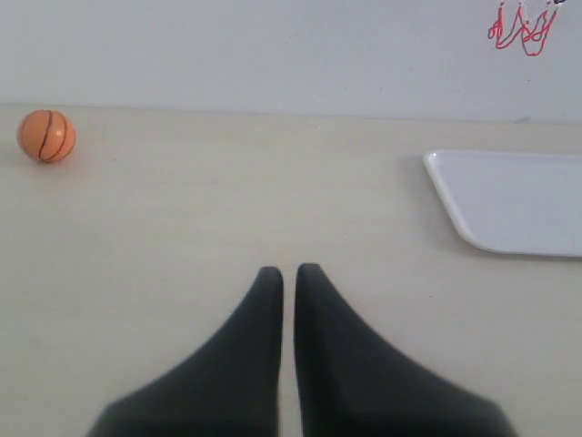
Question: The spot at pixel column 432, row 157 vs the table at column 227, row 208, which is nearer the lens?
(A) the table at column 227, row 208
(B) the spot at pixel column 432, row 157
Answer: (A) the table at column 227, row 208

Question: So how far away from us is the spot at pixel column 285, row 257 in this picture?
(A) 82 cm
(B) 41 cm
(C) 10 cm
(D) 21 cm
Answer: (B) 41 cm

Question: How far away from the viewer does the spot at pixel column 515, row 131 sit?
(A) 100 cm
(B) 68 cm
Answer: (B) 68 cm

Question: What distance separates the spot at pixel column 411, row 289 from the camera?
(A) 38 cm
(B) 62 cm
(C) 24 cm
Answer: (A) 38 cm

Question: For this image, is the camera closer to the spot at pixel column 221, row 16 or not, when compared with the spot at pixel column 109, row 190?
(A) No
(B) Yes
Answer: (A) No

